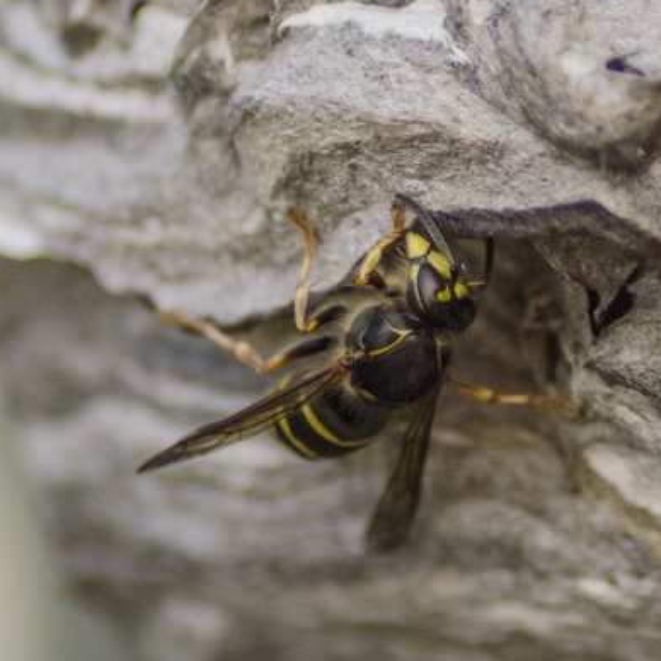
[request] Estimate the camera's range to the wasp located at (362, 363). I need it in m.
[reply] Around 0.079 meters.
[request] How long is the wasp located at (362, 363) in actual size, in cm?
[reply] Around 1.9 centimeters.
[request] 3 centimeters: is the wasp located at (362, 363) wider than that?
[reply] No.
